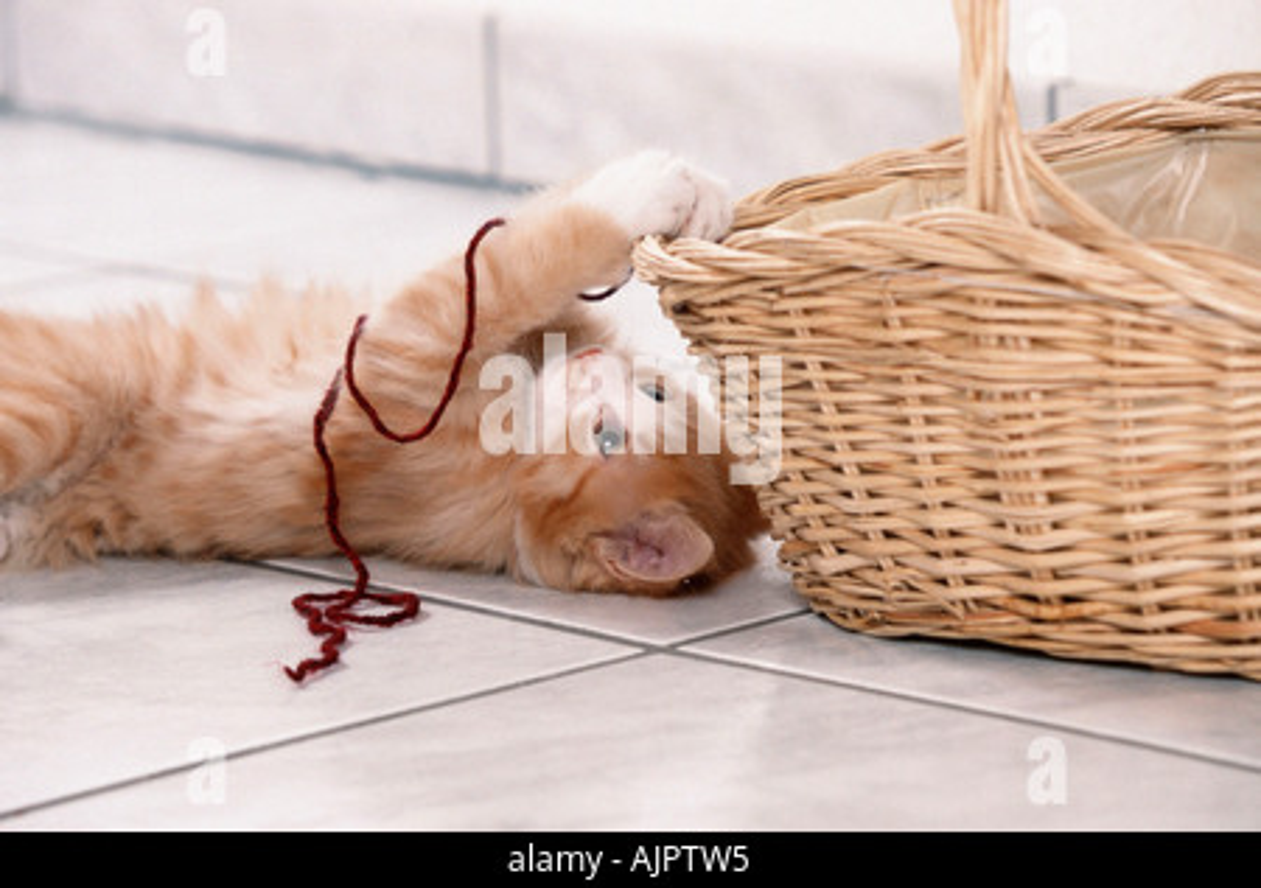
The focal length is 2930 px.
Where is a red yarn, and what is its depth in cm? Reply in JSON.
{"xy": [348, 600], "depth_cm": 102.2}
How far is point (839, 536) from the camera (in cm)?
96.6
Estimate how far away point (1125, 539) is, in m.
0.907
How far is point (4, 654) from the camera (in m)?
0.979
